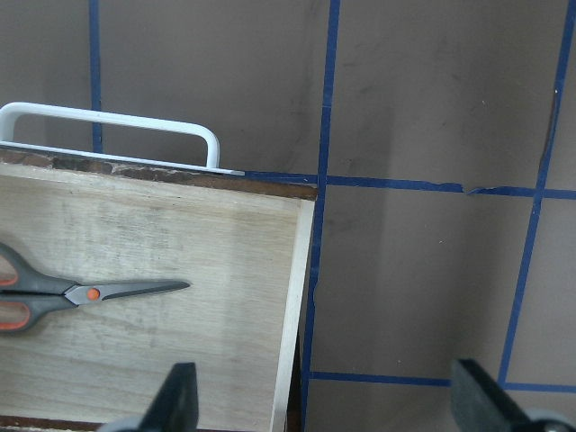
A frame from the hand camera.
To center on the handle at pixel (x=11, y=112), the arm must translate left.
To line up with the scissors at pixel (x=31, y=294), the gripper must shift left.
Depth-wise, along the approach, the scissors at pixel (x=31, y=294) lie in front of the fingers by 17.9 cm.
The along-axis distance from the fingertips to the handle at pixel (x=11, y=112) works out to 14.9 cm.
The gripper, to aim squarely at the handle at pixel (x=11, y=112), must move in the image up.
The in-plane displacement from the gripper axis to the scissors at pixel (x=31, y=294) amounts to 22.5 cm left and 2.2 cm down.
